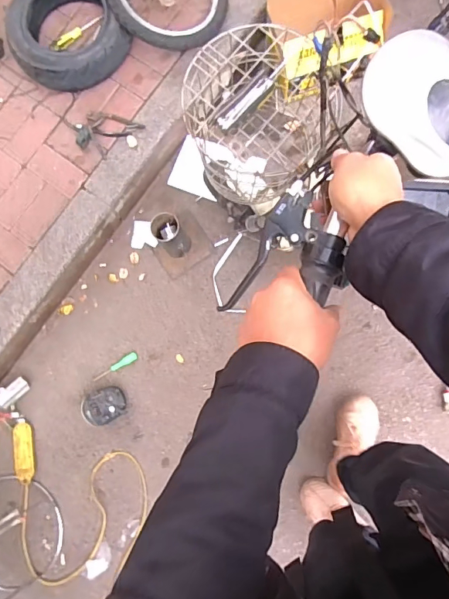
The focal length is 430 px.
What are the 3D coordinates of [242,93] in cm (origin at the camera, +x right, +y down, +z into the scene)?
(2.8, -32.4, 69.1)

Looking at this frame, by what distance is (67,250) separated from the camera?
1.35m

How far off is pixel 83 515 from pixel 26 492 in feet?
0.62

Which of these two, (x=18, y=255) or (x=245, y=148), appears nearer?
(x=245, y=148)

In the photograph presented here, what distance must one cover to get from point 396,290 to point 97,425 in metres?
1.19

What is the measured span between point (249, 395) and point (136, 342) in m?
1.15

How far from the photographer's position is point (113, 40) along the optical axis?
51.69 inches

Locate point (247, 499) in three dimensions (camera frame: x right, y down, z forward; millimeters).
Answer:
(16, 137, 290)

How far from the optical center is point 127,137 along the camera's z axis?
1369mm

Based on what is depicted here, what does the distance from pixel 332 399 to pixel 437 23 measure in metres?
1.00

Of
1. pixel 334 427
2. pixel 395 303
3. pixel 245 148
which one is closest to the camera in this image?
pixel 395 303

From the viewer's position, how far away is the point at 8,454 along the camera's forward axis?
55.96 inches

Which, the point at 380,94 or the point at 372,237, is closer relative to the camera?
the point at 372,237

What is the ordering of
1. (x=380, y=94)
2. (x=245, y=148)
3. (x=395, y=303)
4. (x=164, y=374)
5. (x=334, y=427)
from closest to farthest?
(x=395, y=303) → (x=380, y=94) → (x=245, y=148) → (x=334, y=427) → (x=164, y=374)

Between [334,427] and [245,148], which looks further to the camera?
[334,427]

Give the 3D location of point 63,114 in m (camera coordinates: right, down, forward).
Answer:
(-0.512, -0.588, 1.386)

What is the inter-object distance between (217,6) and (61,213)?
0.81m

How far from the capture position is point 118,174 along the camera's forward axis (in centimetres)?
135.1

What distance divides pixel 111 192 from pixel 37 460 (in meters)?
0.89

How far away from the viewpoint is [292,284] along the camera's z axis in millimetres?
400

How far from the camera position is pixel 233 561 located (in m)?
0.27

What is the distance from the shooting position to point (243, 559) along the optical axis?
27.7cm

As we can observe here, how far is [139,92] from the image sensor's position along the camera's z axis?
1.38 m
